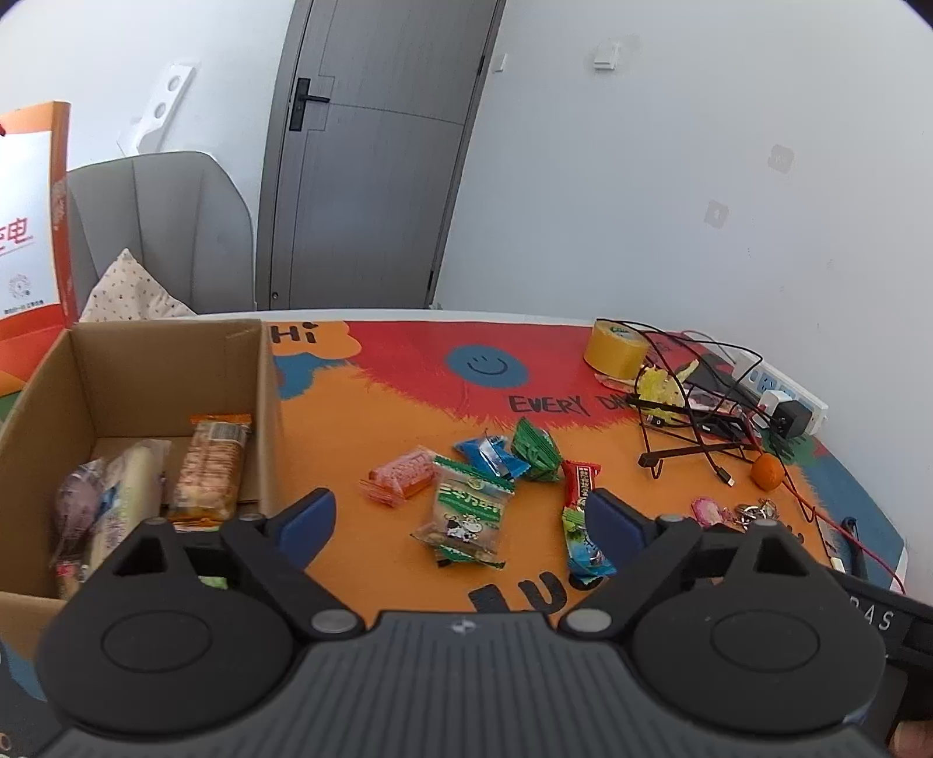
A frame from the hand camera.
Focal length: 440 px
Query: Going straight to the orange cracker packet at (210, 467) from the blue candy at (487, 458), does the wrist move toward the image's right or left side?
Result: left
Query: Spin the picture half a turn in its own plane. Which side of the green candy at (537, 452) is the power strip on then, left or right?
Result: left
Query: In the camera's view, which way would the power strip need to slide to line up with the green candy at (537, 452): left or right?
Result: left
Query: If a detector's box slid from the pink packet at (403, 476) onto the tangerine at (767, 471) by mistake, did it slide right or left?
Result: right
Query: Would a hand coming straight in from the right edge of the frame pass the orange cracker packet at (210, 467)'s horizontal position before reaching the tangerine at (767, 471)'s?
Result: no
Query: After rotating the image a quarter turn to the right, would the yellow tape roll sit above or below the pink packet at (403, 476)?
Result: below
